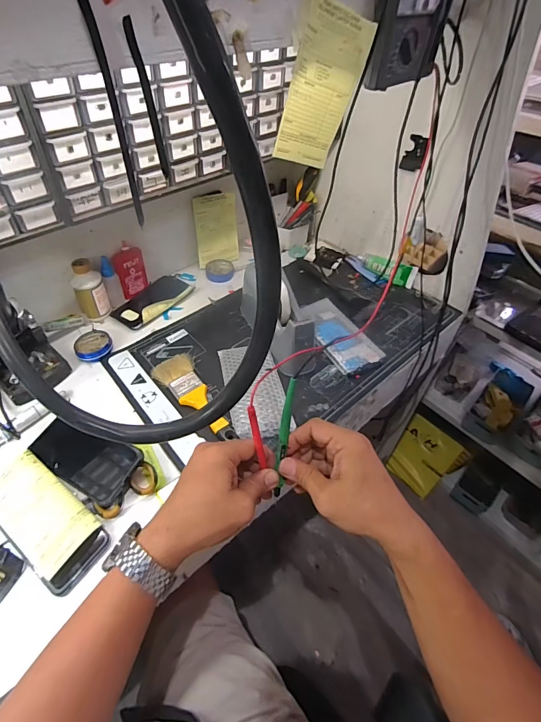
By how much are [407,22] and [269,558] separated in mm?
1239

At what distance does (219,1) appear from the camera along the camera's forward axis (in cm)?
28.2

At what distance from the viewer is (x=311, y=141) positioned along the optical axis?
0.438 meters

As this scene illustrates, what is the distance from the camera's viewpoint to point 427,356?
0.712m

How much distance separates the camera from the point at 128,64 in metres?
0.267

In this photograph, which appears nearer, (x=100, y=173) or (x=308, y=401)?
(x=100, y=173)

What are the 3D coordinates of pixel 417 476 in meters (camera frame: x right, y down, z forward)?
(0.470, 0.365, 1.305)

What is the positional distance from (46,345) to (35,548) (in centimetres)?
32.2

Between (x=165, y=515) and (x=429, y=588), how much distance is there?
0.241 meters

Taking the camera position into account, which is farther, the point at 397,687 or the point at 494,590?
the point at 494,590

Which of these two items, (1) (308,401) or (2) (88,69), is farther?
(1) (308,401)

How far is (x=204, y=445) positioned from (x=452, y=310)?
57.6 centimetres

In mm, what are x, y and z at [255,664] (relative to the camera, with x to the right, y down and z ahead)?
(-25, 412, 553)

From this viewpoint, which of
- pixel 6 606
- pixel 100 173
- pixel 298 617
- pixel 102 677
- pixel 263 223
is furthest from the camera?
pixel 298 617

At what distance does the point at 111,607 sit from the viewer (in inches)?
12.33

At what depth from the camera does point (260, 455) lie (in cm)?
40.2

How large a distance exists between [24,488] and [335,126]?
592 mm

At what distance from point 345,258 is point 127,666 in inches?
30.79

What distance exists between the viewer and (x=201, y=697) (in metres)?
0.510

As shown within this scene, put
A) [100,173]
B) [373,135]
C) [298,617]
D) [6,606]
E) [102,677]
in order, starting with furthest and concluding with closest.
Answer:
1. [298,617]
2. [373,135]
3. [100,173]
4. [6,606]
5. [102,677]

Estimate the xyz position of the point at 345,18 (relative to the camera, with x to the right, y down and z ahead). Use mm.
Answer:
(78, -365, 371)

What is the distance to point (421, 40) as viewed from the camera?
432 millimetres

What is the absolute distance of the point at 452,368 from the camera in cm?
124.1
